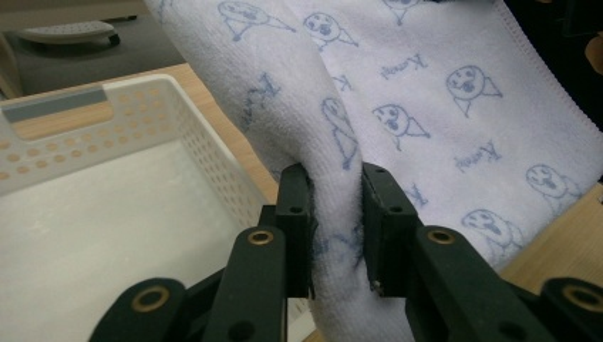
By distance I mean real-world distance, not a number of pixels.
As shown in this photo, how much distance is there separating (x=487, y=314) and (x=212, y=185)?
0.297 meters

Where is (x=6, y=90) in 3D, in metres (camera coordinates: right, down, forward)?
(-1.086, -0.296, 1.129)

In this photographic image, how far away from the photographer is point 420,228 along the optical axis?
74 millimetres

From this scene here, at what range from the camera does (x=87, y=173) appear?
1.074 ft

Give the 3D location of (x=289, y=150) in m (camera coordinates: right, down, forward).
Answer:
(-0.004, -0.007, 0.097)

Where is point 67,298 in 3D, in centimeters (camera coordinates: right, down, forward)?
(-18.5, 10.0, 24.2)

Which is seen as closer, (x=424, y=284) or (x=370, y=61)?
(x=424, y=284)

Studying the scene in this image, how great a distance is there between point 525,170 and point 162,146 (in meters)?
0.350

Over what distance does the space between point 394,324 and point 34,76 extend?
72.74 inches

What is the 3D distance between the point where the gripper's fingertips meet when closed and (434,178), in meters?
0.053

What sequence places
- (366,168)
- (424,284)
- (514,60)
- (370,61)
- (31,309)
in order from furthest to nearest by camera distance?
(31,309)
(514,60)
(370,61)
(366,168)
(424,284)

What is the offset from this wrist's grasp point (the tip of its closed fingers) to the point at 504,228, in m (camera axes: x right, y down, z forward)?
(0.075, 0.016, 0.014)

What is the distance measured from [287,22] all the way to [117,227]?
26.7cm

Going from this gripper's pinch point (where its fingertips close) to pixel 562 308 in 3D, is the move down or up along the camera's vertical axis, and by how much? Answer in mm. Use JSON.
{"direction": "down", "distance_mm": 17}

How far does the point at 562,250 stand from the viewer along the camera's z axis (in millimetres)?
319

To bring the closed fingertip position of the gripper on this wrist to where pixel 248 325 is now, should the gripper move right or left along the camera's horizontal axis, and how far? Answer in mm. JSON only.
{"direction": "left", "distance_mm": 18}

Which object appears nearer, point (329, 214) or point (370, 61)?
point (329, 214)

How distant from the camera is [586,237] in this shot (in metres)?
0.333

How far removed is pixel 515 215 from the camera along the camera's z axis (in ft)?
0.441

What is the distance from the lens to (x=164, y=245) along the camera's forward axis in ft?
0.916

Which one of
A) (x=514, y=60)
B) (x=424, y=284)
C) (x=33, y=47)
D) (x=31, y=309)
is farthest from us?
(x=33, y=47)

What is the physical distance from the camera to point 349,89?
0.131m

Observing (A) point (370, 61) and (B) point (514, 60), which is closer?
(A) point (370, 61)

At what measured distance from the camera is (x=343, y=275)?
8.8 centimetres

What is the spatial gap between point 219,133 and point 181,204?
0.118 m

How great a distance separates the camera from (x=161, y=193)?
319 millimetres

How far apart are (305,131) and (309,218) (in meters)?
0.027
